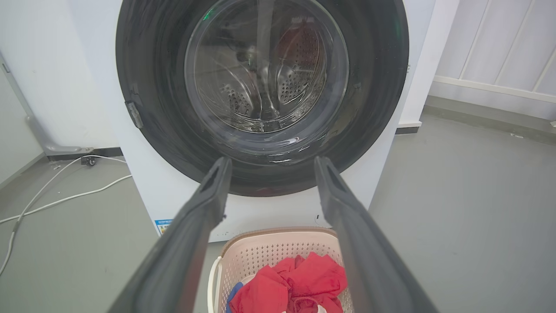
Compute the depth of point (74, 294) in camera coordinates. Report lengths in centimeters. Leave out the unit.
52.0
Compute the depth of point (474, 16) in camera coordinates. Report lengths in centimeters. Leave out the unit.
126.9
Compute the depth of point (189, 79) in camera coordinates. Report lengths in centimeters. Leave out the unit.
39.7
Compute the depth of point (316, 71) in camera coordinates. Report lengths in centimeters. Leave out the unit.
44.9
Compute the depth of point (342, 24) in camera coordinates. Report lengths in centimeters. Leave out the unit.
34.8
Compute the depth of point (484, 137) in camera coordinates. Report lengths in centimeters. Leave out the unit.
122.0
